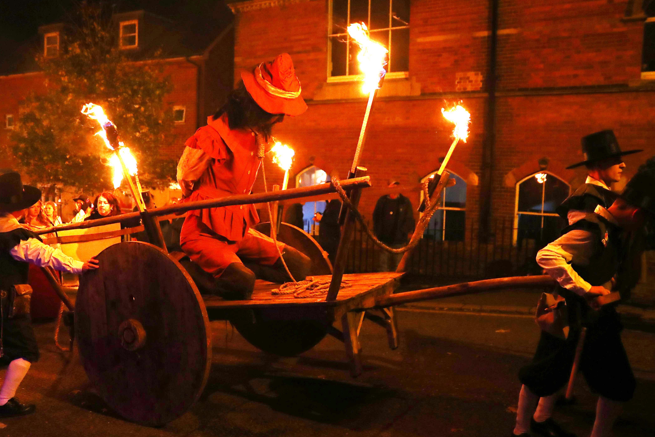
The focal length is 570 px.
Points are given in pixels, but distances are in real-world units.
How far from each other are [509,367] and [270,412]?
2.40 meters

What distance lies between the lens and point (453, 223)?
1266 cm

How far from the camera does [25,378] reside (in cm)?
488

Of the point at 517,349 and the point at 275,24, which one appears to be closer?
the point at 517,349

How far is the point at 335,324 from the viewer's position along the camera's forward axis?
197 inches

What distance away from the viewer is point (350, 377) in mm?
4993

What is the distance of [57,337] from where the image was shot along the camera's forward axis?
16.1 feet

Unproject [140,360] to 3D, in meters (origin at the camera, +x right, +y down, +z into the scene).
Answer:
(-1.17, 0.89, 3.53)

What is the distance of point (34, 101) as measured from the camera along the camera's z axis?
542 inches

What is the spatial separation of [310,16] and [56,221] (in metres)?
8.01

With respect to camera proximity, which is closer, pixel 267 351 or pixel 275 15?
pixel 267 351

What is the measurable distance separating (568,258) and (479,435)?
1.34 meters

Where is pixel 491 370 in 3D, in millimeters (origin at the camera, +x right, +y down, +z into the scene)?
(1462, 1360, 5242)

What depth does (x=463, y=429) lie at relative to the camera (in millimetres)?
3860

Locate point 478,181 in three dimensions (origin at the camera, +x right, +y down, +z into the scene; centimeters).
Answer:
(311, -77, 1205)

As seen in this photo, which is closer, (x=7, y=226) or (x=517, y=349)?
(x=7, y=226)

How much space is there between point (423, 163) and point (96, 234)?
8.82 m

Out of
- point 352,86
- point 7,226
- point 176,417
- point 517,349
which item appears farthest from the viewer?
point 352,86

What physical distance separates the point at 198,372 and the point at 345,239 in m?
1.15

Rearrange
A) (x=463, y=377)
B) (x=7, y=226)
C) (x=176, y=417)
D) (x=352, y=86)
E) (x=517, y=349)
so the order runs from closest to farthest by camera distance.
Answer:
(x=176, y=417) → (x=7, y=226) → (x=463, y=377) → (x=517, y=349) → (x=352, y=86)

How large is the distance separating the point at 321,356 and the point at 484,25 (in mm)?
8816

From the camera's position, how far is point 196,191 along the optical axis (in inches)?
156

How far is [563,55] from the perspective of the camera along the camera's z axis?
449 inches
